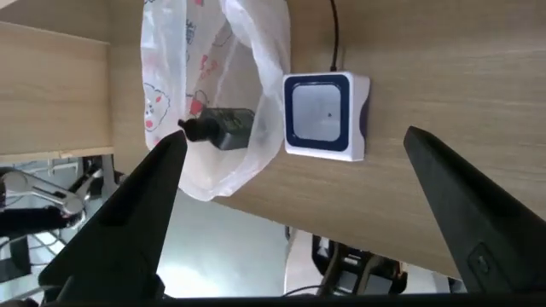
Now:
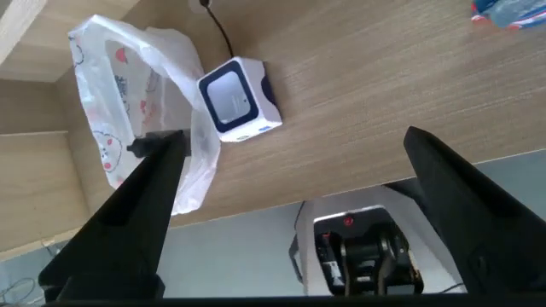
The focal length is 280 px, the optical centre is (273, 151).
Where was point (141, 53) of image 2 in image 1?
[224, 5]
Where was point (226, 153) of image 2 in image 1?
[282, 157]
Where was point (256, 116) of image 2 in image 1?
[341, 150]
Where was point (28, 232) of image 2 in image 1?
[49, 140]
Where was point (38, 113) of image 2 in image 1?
[84, 15]
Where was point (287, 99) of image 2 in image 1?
[380, 135]
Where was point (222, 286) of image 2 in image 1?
[211, 225]
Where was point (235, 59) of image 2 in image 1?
[344, 73]
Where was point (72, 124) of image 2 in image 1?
[117, 37]
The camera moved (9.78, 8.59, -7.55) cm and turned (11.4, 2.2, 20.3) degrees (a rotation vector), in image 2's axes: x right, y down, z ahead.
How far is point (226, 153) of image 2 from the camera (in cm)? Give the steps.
Match in image 1: (282, 157)
Lens distortion: small
Corrected for the turn = (282, 157) rotated by (-11.4, -2.2, -20.3) degrees = (283, 211)
Disparity in y = 211 - 153 = 58 px
Pixels from centre = 211 - 151 = 60 px
Depth = (focal length * move down - pixels from centre * move ahead) / disparity = (280 * 8.59 - 60 * (-7.55)) / 58 = (2405.2 - (-453)) / 58 = 2858.2 / 58 = 49.3 cm
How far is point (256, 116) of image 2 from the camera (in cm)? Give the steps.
Match in image 1: (341, 150)
Lens distortion: small
Corrected for the turn = (341, 150) rotated by (-11.4, -2.2, -20.3) degrees = (336, 183)
Disparity in x = 336 - 256 = 80 px
Pixels from centre = 336 - 273 = 63 px
Depth = (focal length * move right - pixels from centre * move ahead) / disparity = (280 * 9.78 - 63 * (-7.55)) / 80 = (2738.4 - (-475.65)) / 80 = 3214.05 / 80 = 40.2 cm
